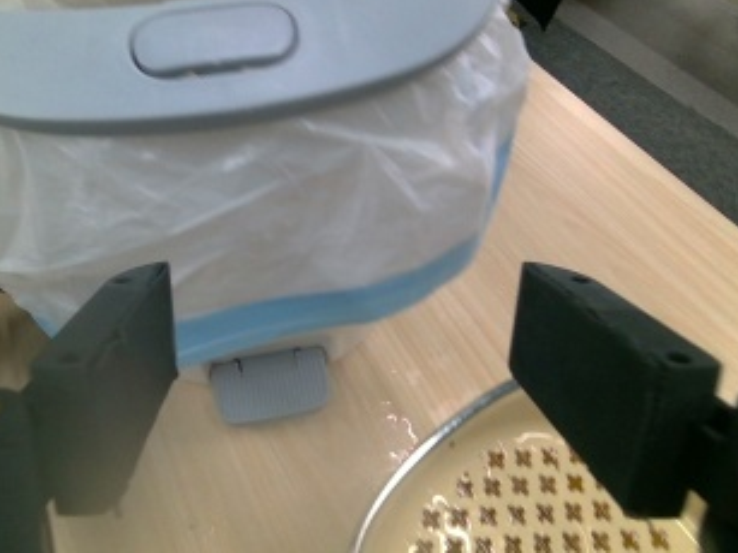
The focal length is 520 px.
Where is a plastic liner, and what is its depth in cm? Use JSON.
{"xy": [210, 217], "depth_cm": 14.6}
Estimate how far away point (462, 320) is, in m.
0.363
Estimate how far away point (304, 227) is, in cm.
15.9
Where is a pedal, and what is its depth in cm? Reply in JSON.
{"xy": [270, 381], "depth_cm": 31.0}
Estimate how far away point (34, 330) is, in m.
0.363
